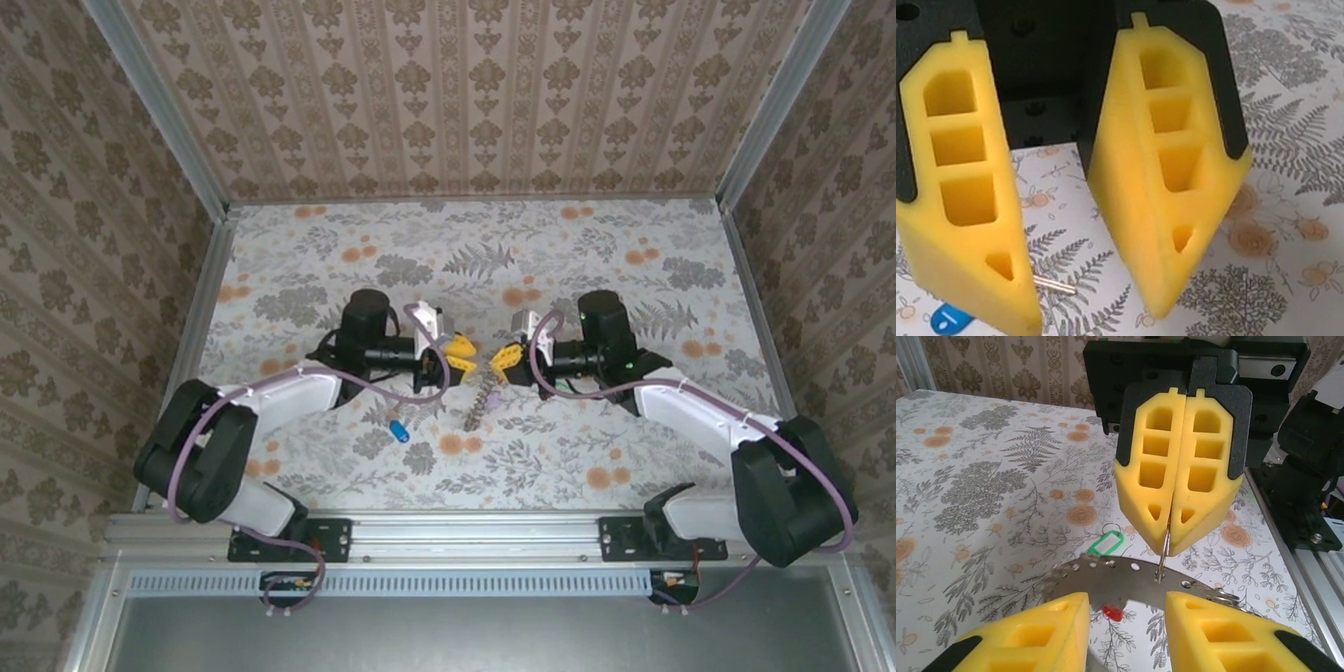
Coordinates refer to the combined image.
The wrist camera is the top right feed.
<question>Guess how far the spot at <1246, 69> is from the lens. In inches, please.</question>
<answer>About 20.1 in from the camera.</answer>
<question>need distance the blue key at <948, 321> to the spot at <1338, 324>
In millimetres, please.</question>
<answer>roughly 218 mm</answer>
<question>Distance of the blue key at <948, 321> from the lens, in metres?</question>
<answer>Roughly 0.296 m.</answer>
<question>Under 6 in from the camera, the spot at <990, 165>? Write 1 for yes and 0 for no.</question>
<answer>1</answer>
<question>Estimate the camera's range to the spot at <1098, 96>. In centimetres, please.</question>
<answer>About 14.8 cm from the camera.</answer>
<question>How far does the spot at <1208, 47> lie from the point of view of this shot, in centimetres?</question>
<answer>It's 13.1 cm away.</answer>
